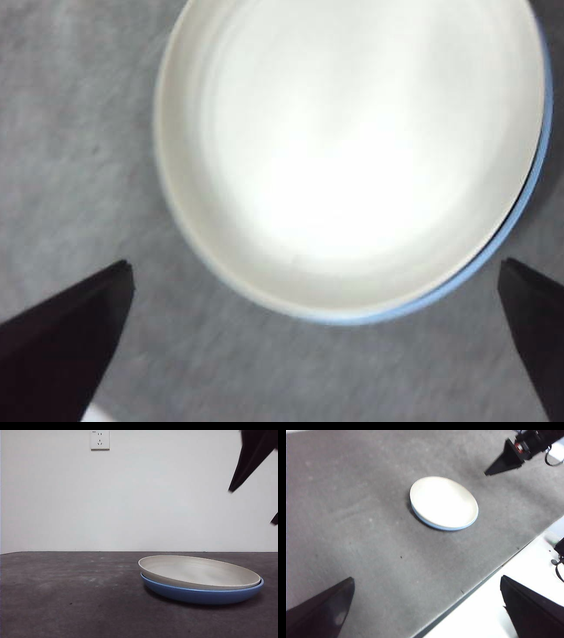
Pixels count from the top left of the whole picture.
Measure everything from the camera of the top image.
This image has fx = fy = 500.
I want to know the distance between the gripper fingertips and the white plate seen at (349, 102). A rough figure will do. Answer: 6 in in a straight line.
